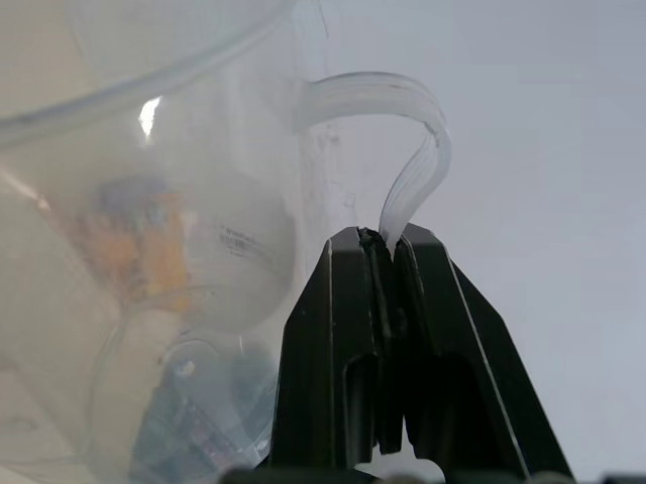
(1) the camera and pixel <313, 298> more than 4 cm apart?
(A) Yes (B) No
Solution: A
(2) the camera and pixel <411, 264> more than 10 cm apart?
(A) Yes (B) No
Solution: B
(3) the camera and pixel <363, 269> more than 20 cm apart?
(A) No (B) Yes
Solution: A
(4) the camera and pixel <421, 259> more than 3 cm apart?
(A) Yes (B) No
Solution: A
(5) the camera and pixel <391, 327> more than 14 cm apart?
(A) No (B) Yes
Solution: A
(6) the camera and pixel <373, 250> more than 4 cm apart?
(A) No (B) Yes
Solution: B
